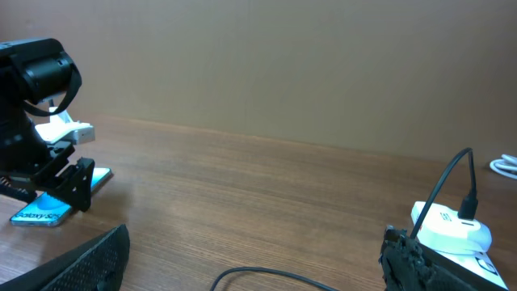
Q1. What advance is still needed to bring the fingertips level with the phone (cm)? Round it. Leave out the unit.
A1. 22

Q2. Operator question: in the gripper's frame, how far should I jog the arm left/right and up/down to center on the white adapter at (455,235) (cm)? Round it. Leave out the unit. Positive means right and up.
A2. [22, -14]

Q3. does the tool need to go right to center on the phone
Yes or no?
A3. No

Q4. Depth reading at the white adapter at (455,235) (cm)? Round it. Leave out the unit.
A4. 29

